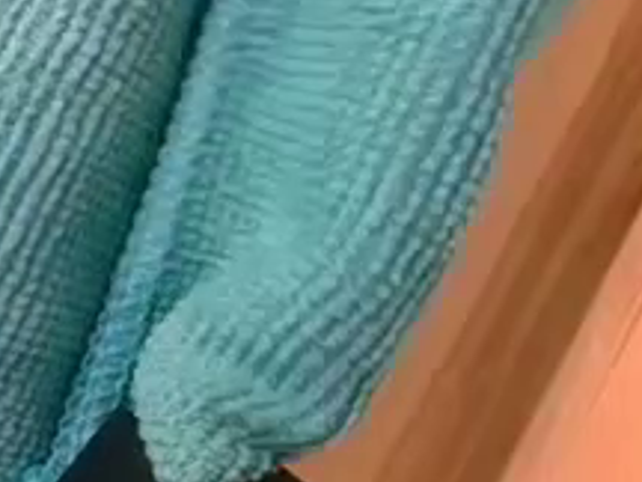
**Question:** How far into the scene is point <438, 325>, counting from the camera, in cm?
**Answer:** The camera is 14.0 cm from point <438, 325>.

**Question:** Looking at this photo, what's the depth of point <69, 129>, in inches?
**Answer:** Roughly 4.3 in from the viewpoint.

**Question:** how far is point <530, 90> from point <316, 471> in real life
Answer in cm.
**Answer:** Around 6.0 cm, point to point.

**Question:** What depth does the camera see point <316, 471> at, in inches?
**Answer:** Depth: 5.2 in.

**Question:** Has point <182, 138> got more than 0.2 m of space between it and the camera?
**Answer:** no

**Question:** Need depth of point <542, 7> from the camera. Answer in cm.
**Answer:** The camera is 11.4 cm from point <542, 7>.

